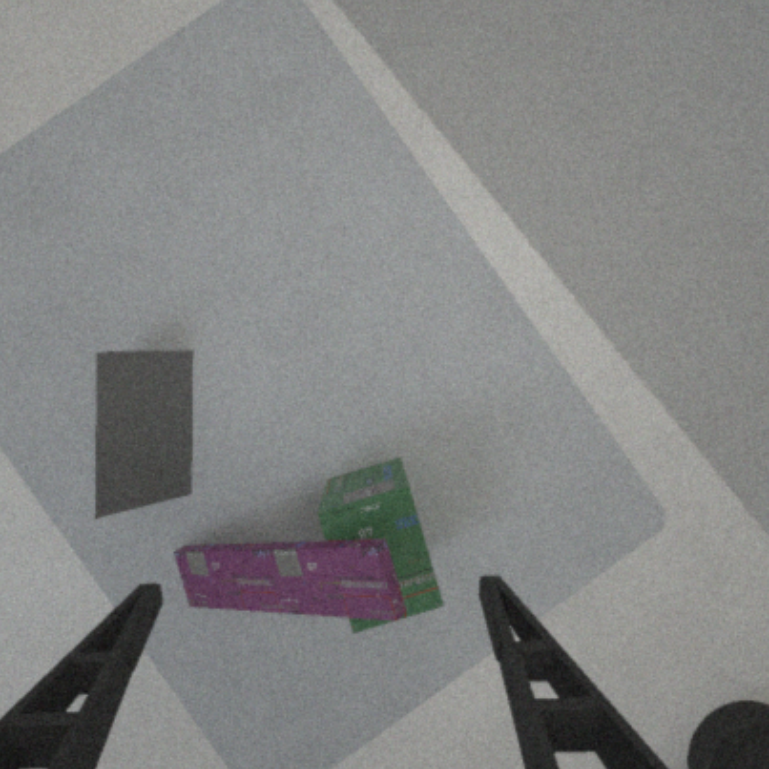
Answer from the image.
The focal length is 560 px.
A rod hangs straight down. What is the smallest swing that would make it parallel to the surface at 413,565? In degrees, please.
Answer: 90°
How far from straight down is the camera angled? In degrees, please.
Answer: 5°
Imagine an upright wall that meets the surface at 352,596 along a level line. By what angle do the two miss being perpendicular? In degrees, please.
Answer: 35°
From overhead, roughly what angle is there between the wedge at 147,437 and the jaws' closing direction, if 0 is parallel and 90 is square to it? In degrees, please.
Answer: 89°
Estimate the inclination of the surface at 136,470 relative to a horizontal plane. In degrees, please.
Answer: 51°
